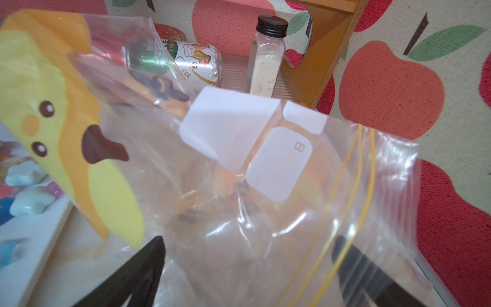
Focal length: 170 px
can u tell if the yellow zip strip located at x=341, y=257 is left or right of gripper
right
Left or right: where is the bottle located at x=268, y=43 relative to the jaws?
right
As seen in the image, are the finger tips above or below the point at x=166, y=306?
above
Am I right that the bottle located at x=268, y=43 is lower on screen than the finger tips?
no
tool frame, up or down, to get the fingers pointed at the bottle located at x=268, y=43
up
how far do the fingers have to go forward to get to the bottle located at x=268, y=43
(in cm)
21
